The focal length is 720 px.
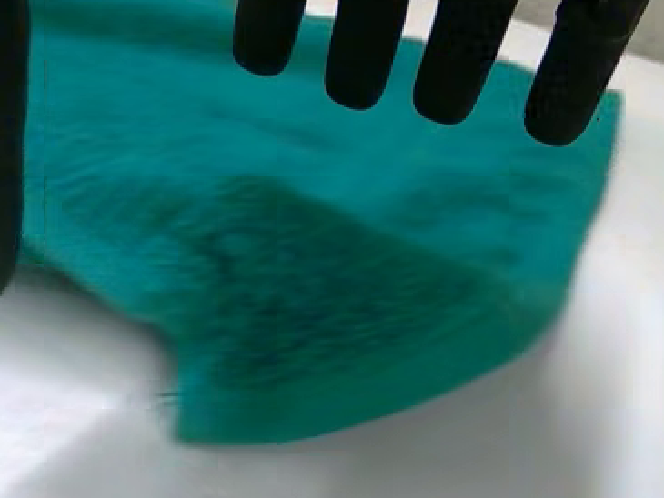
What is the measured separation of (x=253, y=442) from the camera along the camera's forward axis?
0.558 ft

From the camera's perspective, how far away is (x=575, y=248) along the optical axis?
27.4cm

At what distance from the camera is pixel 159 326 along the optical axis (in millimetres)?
194

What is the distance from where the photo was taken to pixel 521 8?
24.30 inches

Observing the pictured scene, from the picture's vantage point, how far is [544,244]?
10.70 inches

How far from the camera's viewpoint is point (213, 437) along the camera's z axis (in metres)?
0.169

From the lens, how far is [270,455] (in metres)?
0.169
